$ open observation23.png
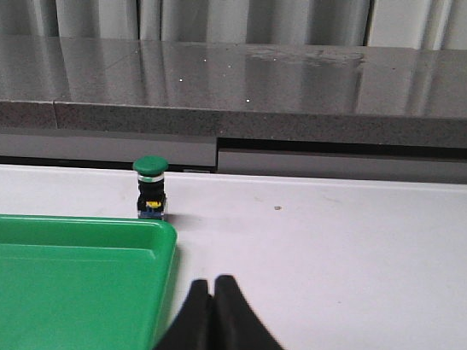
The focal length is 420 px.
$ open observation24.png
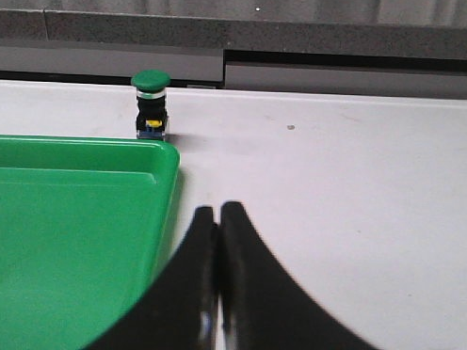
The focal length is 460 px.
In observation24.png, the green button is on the left.
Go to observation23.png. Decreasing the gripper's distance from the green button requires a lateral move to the left.
